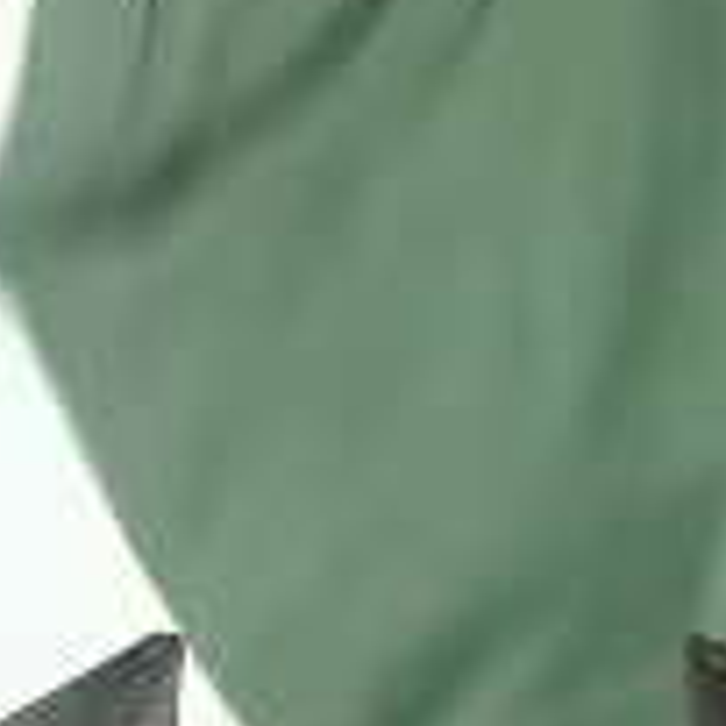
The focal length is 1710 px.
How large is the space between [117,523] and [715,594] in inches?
6.26

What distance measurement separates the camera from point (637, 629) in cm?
39.6

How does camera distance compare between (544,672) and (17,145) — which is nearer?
(17,145)

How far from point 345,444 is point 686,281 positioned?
8.5 cm

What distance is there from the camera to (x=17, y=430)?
0.979ft

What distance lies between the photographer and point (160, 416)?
31.1 cm

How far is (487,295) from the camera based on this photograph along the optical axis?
0.337 m

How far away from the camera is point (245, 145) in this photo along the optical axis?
296mm

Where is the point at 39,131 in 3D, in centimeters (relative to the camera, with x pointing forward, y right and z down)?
(27.7, -5.1, -3.7)

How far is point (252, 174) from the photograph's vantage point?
29.9 cm

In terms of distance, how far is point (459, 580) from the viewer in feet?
1.203

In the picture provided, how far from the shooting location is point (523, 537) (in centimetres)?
37.1

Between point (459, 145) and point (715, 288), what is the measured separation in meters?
0.080

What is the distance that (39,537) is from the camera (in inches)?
12.22

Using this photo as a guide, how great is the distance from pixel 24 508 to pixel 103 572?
0.023 m

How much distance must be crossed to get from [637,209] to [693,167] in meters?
0.016

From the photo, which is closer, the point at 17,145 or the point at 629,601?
the point at 17,145

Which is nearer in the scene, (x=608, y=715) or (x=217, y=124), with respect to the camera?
(x=217, y=124)

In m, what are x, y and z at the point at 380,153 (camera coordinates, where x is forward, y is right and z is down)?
(0.310, 0.003, -0.038)

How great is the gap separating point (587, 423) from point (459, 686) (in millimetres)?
67

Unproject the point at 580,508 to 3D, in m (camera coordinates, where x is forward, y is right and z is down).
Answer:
(0.376, 0.048, 0.032)
